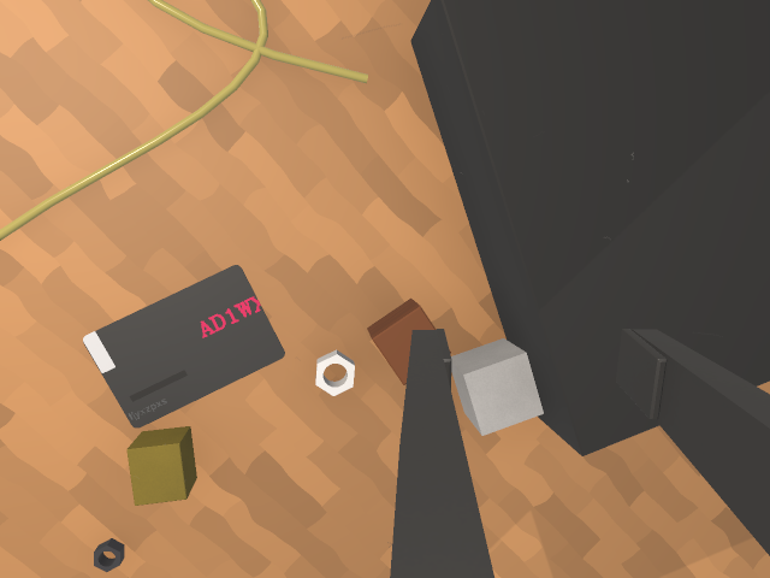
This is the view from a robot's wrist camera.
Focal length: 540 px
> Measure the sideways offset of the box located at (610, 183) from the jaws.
5.6 cm right to line up with the box located at (610, 183).
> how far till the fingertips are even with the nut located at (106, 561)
Looks like 10.3 cm.
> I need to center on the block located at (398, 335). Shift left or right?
Left, judging by the image.
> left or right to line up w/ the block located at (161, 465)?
It's left for the block located at (161, 465).
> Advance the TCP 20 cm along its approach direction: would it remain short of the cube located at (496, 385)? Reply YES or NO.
NO
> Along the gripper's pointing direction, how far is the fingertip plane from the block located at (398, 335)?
11.8 cm along the approach axis.
